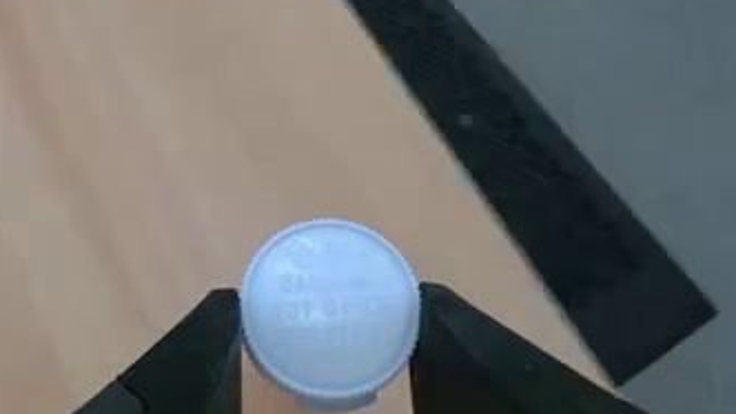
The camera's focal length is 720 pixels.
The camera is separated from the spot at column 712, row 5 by 154.1 centimetres.
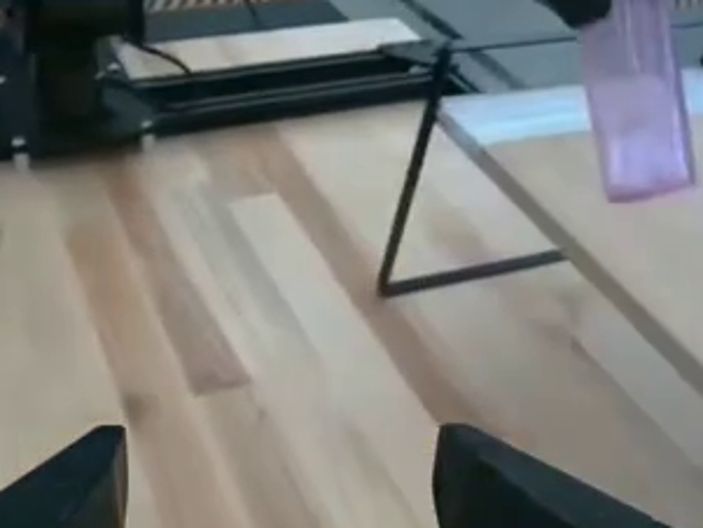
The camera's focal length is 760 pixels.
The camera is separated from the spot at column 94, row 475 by 8.0 centimetres.
